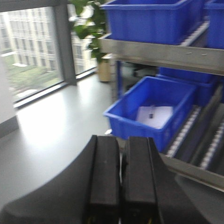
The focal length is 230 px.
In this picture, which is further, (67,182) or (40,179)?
(40,179)

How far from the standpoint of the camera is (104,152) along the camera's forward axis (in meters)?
0.10

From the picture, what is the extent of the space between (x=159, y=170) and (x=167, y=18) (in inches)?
35.50

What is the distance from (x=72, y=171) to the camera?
0.279 feet

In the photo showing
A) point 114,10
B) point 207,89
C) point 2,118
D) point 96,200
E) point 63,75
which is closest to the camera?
point 96,200

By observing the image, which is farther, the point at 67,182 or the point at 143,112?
the point at 143,112

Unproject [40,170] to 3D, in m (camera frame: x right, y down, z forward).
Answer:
(-0.447, 0.365, 1.470)

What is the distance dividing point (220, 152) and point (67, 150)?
3.301 feet

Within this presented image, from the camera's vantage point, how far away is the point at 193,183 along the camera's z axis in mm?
1256

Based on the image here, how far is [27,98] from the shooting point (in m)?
2.10

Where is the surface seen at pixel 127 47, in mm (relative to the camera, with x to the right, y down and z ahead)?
(71, -299, 1042)

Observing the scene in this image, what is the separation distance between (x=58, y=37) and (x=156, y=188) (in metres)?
2.17

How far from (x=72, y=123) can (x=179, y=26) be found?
1.23 metres

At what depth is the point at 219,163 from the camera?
138.8cm

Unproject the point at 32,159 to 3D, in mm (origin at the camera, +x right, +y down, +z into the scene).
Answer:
(-530, 317, 1565)

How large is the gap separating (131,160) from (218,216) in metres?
1.22

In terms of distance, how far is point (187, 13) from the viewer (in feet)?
3.11

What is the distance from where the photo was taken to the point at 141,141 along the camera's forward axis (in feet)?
0.36

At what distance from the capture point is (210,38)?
33.32 inches

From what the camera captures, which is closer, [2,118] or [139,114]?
[139,114]

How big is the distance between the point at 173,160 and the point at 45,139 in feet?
3.24

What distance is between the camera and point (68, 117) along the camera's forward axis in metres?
1.96

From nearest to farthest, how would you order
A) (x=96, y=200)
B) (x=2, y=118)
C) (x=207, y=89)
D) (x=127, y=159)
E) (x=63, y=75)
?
(x=96, y=200), (x=127, y=159), (x=207, y=89), (x=2, y=118), (x=63, y=75)
